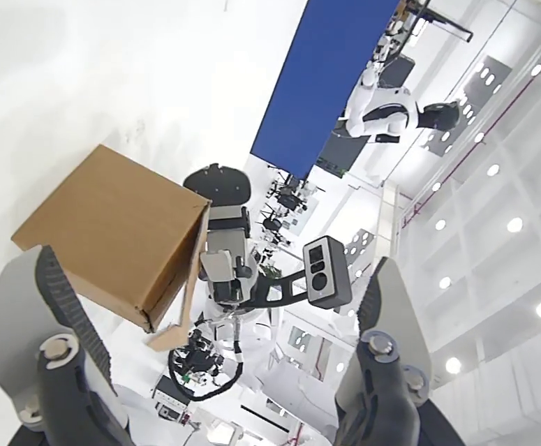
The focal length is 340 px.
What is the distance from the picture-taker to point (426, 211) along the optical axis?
8247mm

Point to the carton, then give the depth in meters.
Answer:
(117,231), 0.184 meters

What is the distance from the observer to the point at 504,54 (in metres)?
7.017

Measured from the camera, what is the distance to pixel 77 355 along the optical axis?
0.231 ft

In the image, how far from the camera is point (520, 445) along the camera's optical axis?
4.446m

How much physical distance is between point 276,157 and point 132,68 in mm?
948

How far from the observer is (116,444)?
0.059 metres

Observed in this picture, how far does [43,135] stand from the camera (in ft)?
0.527

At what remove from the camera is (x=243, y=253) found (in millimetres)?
312

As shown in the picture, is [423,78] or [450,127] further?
[423,78]

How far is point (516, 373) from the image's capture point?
188.99 inches

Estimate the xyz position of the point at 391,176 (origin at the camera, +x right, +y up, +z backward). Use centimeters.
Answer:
(284.7, 106.5, -821.0)

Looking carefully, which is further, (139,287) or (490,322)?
(490,322)

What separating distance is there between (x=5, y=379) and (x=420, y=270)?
831.9 centimetres

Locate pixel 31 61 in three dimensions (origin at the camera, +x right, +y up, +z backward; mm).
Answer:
(-100, 68, -136)

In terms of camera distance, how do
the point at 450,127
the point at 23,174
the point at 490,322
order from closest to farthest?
the point at 23,174, the point at 450,127, the point at 490,322

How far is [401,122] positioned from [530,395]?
468.1cm

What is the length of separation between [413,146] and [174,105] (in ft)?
27.628
